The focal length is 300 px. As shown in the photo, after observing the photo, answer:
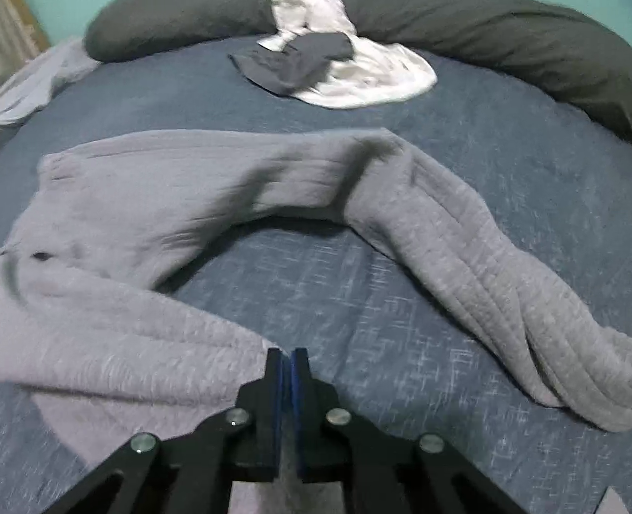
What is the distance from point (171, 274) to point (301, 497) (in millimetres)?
187

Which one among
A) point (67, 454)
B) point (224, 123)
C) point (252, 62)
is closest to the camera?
point (67, 454)

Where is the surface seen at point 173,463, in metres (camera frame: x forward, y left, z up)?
(0.054, 0.033, -0.049)

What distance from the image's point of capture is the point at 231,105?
1.304 feet

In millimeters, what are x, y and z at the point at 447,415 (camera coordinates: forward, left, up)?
(171, -93, -105)

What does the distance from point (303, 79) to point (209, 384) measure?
0.412 m

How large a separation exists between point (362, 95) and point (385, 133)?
234mm

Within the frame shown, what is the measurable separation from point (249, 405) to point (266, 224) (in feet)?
0.643

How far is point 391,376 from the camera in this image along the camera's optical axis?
18.9 cm

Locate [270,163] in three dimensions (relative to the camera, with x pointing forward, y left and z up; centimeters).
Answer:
(22.0, 3.3, 7.1)

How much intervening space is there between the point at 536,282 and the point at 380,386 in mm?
130

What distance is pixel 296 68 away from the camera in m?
0.391

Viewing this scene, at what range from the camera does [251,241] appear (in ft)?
0.832

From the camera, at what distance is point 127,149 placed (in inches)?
11.40

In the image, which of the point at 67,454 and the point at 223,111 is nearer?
the point at 67,454

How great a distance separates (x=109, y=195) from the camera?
248 mm

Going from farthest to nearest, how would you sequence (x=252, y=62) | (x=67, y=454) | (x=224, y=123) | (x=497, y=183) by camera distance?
1. (x=252, y=62)
2. (x=224, y=123)
3. (x=497, y=183)
4. (x=67, y=454)

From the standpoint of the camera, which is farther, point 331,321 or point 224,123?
point 224,123

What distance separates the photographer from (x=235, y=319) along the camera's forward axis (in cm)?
21.5

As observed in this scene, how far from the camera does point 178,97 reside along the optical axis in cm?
43.8

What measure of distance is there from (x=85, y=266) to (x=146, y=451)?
0.231m

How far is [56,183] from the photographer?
0.285m

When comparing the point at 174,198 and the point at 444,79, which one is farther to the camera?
the point at 444,79
